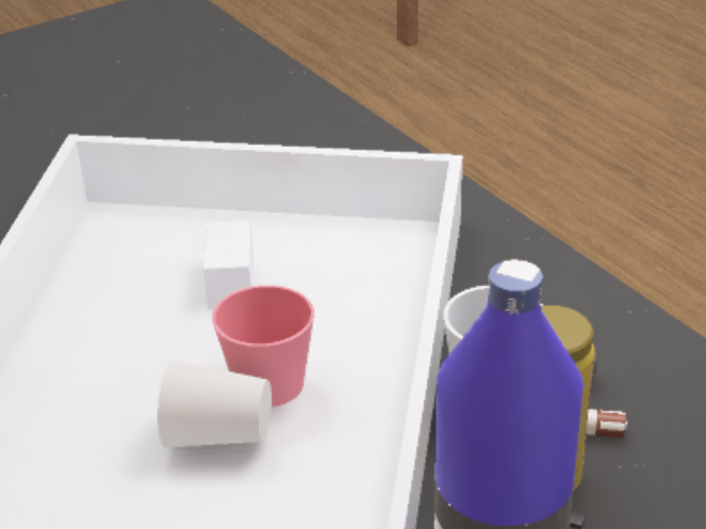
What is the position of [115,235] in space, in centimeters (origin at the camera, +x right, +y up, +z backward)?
(-23.8, 2.9, -137.3)

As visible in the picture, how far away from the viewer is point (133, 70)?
5.506 ft

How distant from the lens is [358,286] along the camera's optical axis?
128.9 cm

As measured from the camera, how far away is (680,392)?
115.3 cm

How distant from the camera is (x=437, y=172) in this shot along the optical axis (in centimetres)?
134.5

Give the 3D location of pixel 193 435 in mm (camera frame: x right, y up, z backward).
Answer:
(-126, -135, -1074)

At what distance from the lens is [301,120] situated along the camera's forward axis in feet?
5.135

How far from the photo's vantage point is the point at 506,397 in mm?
772

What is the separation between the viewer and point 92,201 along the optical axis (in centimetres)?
142.5

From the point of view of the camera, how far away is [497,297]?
761 mm

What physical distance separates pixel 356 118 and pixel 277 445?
0.559 meters
